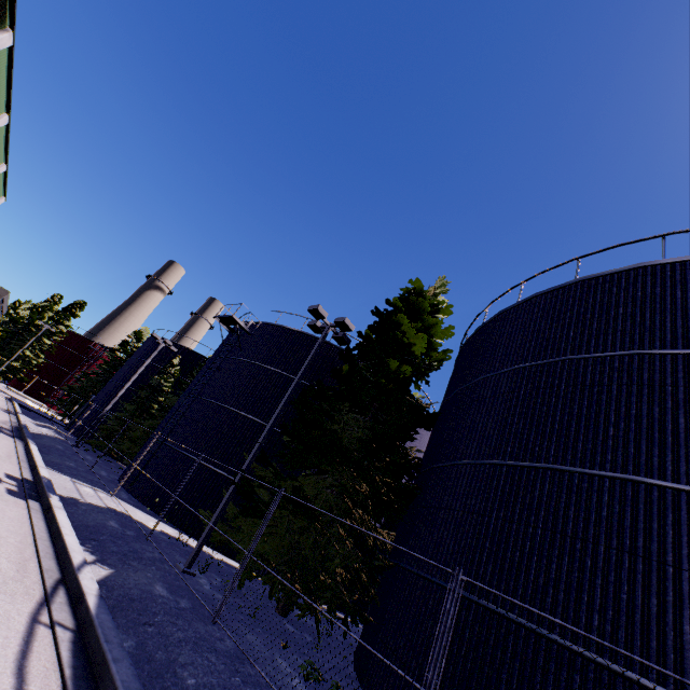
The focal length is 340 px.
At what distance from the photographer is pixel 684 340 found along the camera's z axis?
7734 mm

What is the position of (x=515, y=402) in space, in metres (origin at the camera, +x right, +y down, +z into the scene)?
(4.81, 1.62, 9.72)

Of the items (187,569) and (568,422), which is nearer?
(568,422)

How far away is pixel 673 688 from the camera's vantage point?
16.2ft

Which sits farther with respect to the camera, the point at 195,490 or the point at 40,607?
the point at 195,490

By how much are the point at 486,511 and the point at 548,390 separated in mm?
3510

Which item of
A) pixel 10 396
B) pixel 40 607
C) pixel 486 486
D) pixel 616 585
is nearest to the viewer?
pixel 40 607

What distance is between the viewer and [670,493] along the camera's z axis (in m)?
6.26

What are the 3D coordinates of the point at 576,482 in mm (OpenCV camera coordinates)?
(4894, 2909, 7301)

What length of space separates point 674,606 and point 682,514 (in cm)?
147

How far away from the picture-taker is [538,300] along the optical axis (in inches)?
457

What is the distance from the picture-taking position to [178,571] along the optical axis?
31.7 feet

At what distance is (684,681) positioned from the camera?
3.82 metres

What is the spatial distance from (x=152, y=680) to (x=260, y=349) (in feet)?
57.1

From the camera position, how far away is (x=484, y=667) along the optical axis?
21.3 feet

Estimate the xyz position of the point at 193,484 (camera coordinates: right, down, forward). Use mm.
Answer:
(-7649, 7050, 17422)

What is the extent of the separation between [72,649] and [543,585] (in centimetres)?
776

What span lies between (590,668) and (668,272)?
9.05m

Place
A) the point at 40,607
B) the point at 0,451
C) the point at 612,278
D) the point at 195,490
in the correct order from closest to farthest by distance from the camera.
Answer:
the point at 40,607, the point at 612,278, the point at 0,451, the point at 195,490

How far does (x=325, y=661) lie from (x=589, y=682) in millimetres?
6725

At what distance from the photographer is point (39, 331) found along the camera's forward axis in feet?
191

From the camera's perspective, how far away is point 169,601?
7809 mm

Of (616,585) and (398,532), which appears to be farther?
(398,532)
